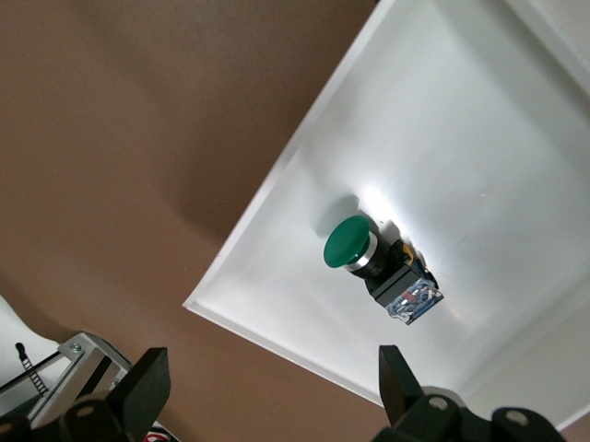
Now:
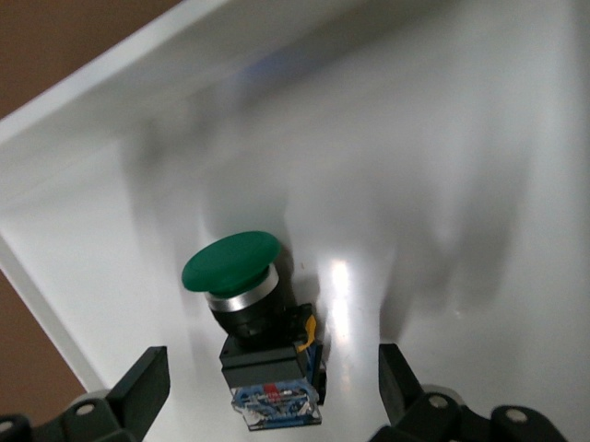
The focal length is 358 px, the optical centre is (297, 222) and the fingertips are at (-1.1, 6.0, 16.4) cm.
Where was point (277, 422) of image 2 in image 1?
[420, 310]
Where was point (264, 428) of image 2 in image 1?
[414, 319]
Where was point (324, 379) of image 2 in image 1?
[431, 274]
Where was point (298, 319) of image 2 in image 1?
[398, 251]
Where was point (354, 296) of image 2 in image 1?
[419, 221]
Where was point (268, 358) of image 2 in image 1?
[395, 279]
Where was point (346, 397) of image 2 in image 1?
[449, 279]
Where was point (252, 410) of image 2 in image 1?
[402, 312]
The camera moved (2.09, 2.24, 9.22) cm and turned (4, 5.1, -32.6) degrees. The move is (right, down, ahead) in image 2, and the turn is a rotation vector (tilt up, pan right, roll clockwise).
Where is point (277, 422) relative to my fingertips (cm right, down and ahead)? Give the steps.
Same point in image 1: (420, 310)
Lens distortion: small
Without the rotation = (420, 310) rotated by (-4, -5.1, 32.6) degrees = (316, 378)
Disparity in y = 378 - 422 = -44 px
Pixels from centre = 378 - 222 = 156 px
Depth = (focal length * move down - pixels from centre * move ahead) / disparity = (358 * 2.24 - 156 * 9.22) / (-44) = (801.92 - 1438.32) / (-44) = -636.4 / (-44) = 14.5 cm
Right of the camera = (x - centre x) * depth / focal length = (277 - 297) * 14.5 / 358 = -0.8 cm
Down from the camera = (y - centre y) * depth / focal length = (422 - 222) * 14.5 / 358 = 8.1 cm
From the fingertips = (right, down, depth) - fingertips = (-0.8, 8.1, 14.5) - (-1.1, 6.0, 16.4) = (0.3, 2.1, -1.9) cm
If I closed now, would that point be between the fingertips? no
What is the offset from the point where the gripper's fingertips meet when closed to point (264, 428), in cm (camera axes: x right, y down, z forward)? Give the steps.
Same point in image 1: (414, 319)
Lens distortion: small
Without the rotation = (414, 319) rotated by (-4, -5.1, 32.6) degrees = (306, 383)
Disparity in y = 383 - 428 = -45 px
Pixels from centre = 383 - 222 = 161 px
Depth = (focal length * move down - pixels from centre * move ahead) / disparity = (358 * 2.24 - 161 * 9.22) / (-45) = (801.92 - 1484.42) / (-45) = -682.5 / (-45) = 15.2 cm
Right of the camera = (x - centre x) * depth / focal length = (264 - 297) * 15.2 / 358 = -1.4 cm
Down from the camera = (y - centre y) * depth / focal length = (428 - 222) * 15.2 / 358 = 8.7 cm
From the fingertips = (right, down, depth) - fingertips = (-1.4, 8.7, 15.2) - (-1.1, 6.0, 16.4) = (-0.3, 2.7, -1.2) cm
If I closed now, would that point be between the fingertips? no
